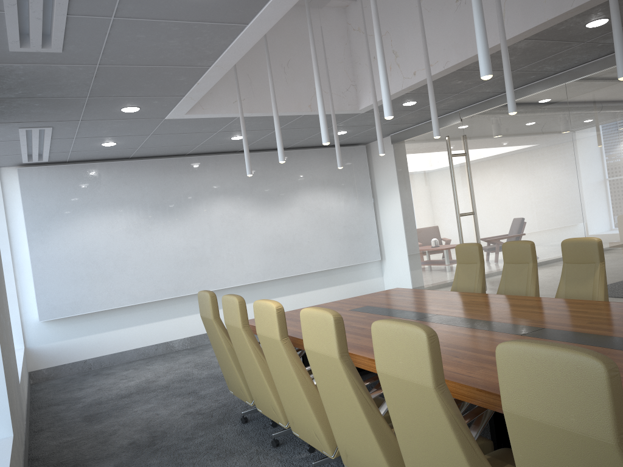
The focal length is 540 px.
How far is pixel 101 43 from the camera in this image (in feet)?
13.6

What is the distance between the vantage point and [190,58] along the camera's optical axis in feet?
15.6

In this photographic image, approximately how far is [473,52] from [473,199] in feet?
12.0

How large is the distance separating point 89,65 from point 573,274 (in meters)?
5.02

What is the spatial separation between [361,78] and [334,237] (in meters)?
4.02

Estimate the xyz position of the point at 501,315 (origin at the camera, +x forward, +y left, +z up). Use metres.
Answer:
(4.69, -1.65, -0.72)

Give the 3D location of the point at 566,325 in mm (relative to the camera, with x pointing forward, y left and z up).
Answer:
(4059, -1920, -689)

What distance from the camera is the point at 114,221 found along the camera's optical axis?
9.14 metres

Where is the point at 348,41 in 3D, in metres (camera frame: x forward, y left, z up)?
(7.92, -0.55, 2.82)

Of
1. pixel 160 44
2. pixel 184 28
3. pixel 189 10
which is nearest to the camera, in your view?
pixel 189 10

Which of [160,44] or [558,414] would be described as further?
[160,44]

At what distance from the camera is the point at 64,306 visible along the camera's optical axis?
8.73 m

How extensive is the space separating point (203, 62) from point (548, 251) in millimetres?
5674

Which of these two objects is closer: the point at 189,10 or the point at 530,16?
the point at 189,10

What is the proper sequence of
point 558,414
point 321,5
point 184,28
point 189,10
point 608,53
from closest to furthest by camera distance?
1. point 558,414
2. point 189,10
3. point 184,28
4. point 608,53
5. point 321,5

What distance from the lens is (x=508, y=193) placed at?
8.42 m

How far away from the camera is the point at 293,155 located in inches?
423

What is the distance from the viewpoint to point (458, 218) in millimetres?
9208

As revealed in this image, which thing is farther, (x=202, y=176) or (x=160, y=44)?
(x=202, y=176)

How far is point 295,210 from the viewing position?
10713 millimetres

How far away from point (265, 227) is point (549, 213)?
16.5 ft

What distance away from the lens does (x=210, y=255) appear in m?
9.87

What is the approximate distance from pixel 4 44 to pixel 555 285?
7343 millimetres
